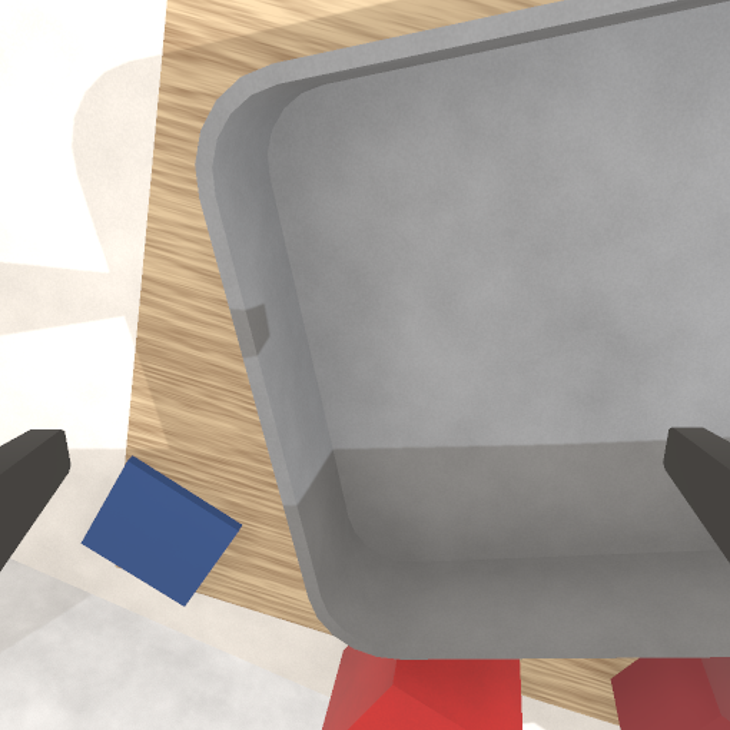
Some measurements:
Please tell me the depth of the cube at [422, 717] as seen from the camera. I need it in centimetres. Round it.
Approximately 23 cm.
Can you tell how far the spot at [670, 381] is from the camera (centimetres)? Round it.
Approximately 22 cm.
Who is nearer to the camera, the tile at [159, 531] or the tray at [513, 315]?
The tray.
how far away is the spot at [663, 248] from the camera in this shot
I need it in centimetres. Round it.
Approximately 20 cm.
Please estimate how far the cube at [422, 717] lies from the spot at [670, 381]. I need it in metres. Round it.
Approximately 0.14 m.
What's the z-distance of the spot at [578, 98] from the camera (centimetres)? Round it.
Approximately 19 cm.
